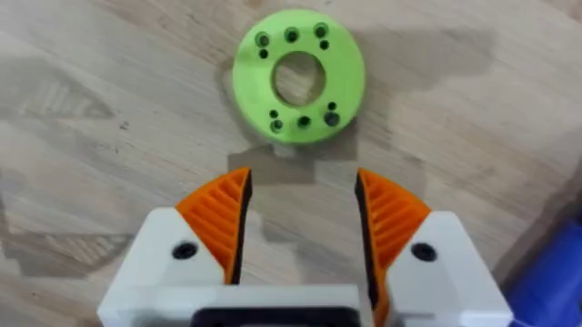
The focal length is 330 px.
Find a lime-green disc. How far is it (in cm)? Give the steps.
Position in the image: (296, 31)
Edges: (233, 76), (364, 76)
Size in pixels = 364 − 233 = 131 px
True size ≈ 8.7 cm
Depth = focal length × true size ÷ size in pixels = 330 × 8.7 ÷ 131 = 21.9 cm
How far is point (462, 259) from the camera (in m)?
0.14
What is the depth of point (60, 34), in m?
0.23
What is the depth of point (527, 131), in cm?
24.7
